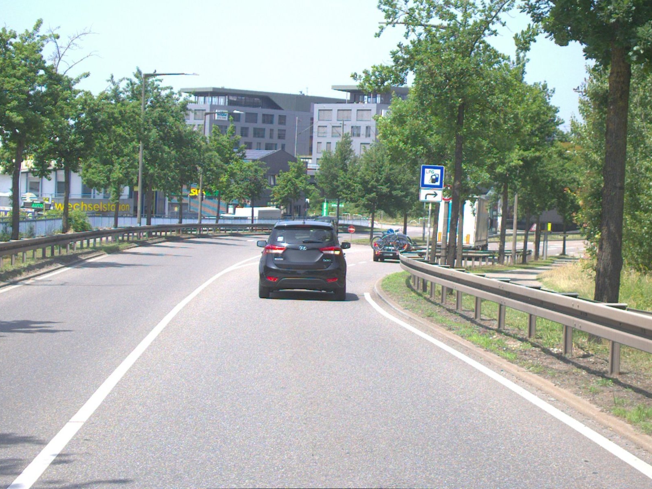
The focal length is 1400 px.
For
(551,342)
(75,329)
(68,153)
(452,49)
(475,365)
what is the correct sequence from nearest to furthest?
(475,365) < (551,342) < (75,329) < (452,49) < (68,153)

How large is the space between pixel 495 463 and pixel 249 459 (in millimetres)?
1582

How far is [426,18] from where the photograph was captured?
28142 millimetres

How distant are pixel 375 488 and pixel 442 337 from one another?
11225 mm

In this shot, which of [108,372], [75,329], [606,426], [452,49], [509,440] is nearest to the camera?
[509,440]

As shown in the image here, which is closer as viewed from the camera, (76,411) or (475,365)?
(76,411)

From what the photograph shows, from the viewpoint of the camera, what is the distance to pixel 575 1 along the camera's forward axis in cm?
1548

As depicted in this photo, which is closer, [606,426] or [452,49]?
[606,426]

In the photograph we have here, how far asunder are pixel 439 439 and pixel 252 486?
230 cm

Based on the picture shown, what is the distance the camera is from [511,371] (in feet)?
48.5

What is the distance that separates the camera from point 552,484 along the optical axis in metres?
8.28

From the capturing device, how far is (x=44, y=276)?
3255 cm

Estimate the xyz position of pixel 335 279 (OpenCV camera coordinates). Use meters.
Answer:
(0.20, 0.68, 27.10)

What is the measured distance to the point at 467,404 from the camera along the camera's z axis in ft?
39.2

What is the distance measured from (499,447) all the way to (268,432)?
5.52 feet

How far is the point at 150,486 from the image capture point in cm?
800

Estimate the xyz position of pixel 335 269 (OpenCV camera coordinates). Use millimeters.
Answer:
(190, 485, 27132)

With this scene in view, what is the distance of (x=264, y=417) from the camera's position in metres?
11.0

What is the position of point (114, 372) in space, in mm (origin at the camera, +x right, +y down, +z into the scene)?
(-2105, 1265, 13875)

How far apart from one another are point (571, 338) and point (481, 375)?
136 inches

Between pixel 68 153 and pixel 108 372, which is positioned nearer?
pixel 108 372

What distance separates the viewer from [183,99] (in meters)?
78.1

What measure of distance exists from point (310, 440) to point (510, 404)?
2701 millimetres
